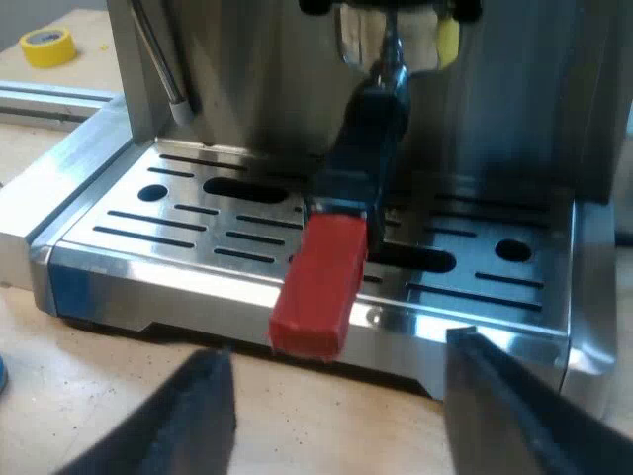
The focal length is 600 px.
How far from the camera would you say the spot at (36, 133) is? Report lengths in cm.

Depth: 56.1 cm.

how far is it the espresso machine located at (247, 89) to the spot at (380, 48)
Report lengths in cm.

It's about 14.0 cm.

